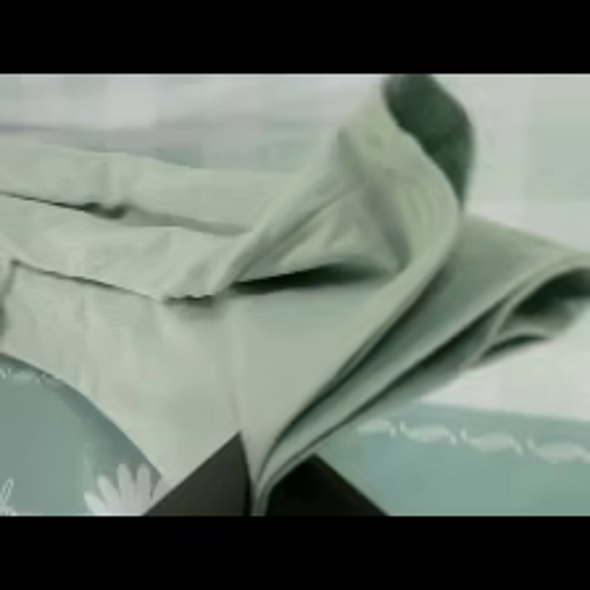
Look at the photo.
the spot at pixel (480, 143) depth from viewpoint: 33.5 centimeters.
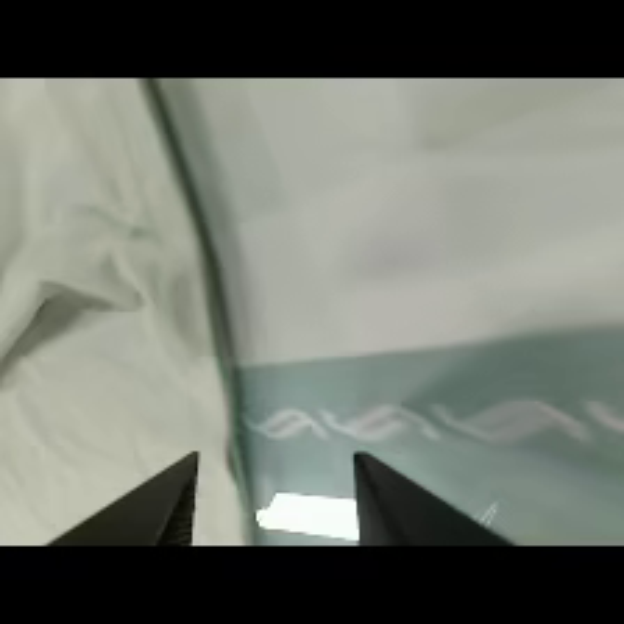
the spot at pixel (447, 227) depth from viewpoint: 14.6 centimeters.
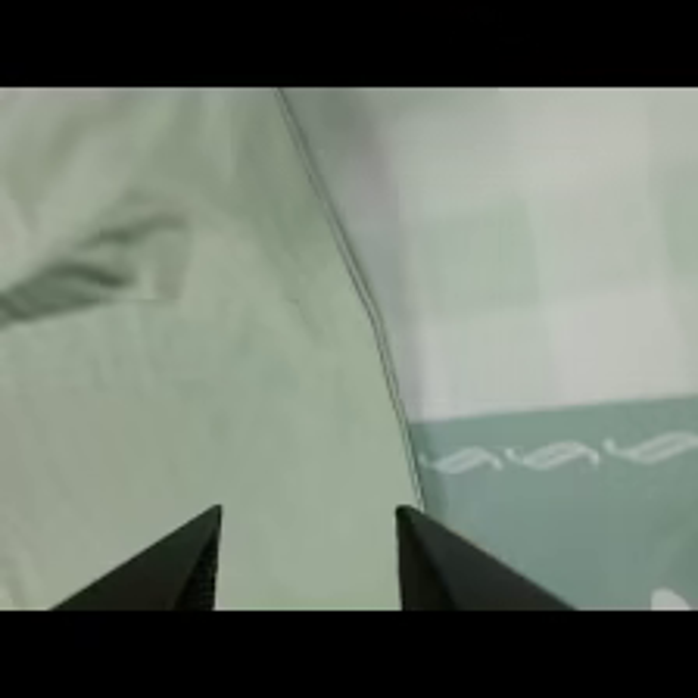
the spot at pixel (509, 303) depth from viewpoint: 26.9 centimeters.
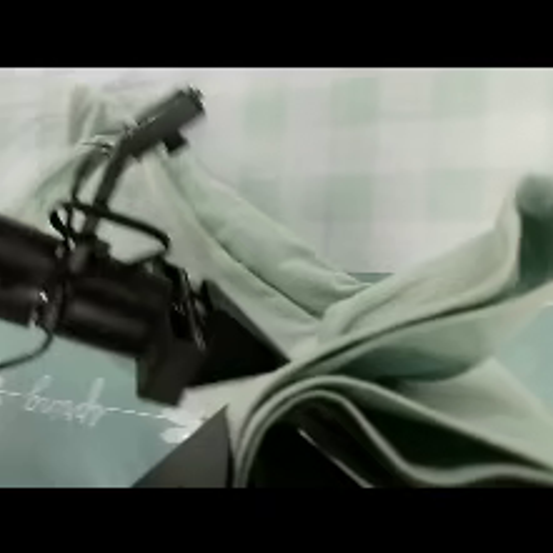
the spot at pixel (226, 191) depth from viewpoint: 51.3 centimeters.
